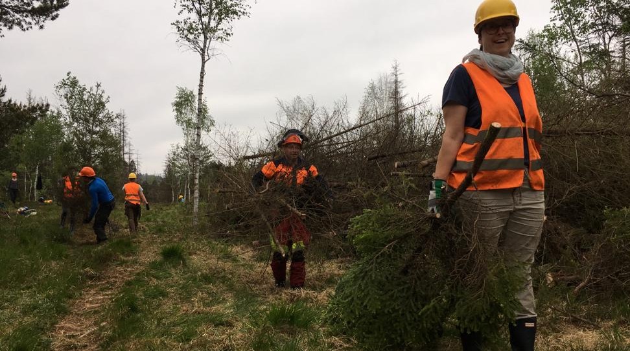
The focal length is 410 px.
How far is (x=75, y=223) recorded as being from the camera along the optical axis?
10.5m

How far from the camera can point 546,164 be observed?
531 centimetres

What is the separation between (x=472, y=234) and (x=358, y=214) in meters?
3.69

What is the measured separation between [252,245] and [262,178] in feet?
3.52

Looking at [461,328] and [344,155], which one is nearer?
[461,328]

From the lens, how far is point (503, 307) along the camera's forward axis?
2.08m

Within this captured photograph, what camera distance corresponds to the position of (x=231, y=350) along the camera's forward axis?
3023mm

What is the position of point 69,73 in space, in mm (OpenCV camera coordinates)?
(-14401, -5977, 23891)

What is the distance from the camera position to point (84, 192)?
10156 millimetres

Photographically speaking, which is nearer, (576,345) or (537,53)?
(576,345)

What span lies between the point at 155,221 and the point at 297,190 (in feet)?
35.6

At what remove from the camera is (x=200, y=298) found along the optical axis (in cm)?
477

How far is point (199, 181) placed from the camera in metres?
13.8

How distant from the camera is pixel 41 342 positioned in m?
3.37

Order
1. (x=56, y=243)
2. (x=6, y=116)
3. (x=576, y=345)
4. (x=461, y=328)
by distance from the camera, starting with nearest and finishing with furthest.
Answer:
(x=461, y=328), (x=576, y=345), (x=56, y=243), (x=6, y=116)

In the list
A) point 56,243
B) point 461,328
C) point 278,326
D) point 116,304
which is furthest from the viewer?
point 56,243

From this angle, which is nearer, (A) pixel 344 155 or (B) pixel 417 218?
(B) pixel 417 218

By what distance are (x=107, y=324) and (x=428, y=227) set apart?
325 cm

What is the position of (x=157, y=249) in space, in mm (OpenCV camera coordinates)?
(-3184, 1490, 8266)

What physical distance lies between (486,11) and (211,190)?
16.1 feet

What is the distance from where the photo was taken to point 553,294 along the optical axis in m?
4.00

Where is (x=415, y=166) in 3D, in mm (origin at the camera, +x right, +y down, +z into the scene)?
(1279, -119, 5180)

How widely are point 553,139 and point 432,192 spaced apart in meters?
3.65
